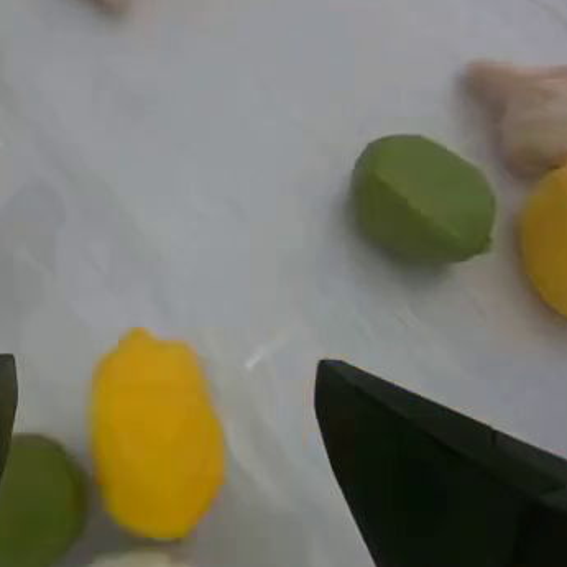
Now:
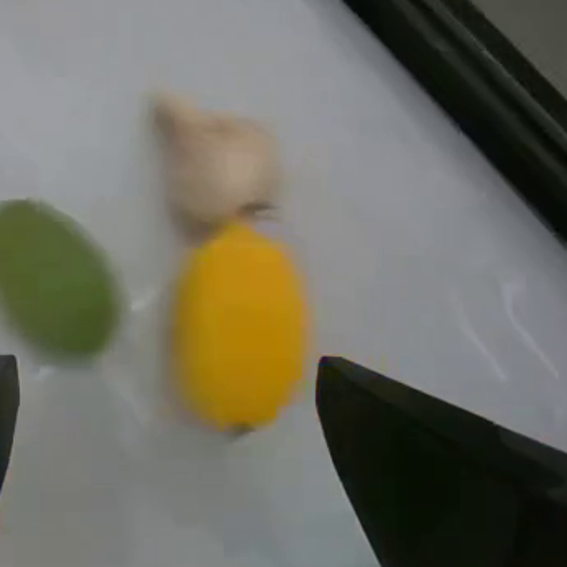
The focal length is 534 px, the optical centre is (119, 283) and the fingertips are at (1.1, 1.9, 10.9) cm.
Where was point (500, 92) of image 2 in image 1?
out of view
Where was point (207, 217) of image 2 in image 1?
[554, 154]
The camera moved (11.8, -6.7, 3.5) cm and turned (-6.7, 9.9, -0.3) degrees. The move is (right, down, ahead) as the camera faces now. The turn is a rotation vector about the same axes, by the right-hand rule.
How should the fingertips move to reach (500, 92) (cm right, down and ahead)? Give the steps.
Same point in image 1: out of view, so can't triangulate
Depth ≈ 23.1 cm
Right of the camera ≈ 16.7 cm
Down from the camera ≈ -8.4 cm
From the fingertips = (right, down, depth) - fingertips = (16.7, -8.4, 23.1) - (1.1, 1.9, 10.9) = (15.6, -10.3, 12.2) cm
Would the fingertips close on that exact spot? no
